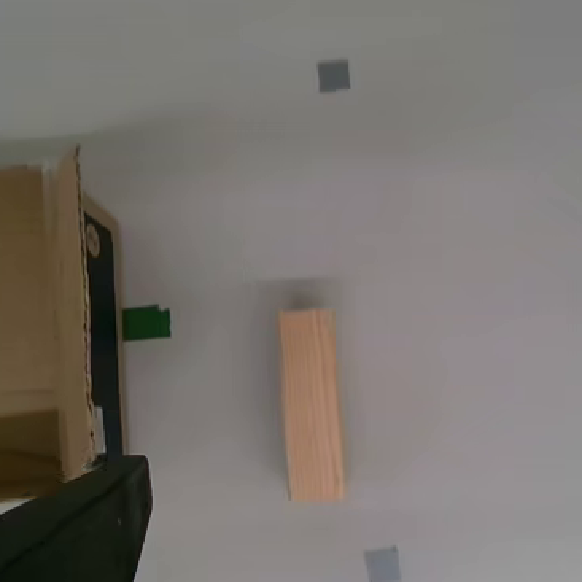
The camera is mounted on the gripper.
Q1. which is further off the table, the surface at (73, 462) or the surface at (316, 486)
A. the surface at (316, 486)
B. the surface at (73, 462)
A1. B

